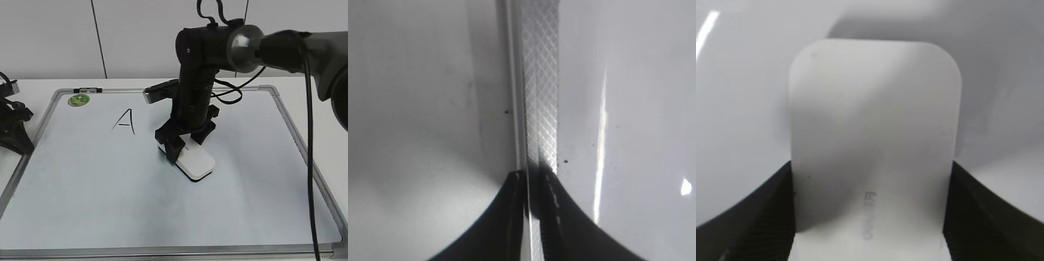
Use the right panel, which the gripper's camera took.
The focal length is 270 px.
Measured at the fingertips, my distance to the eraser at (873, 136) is 3 centimeters.
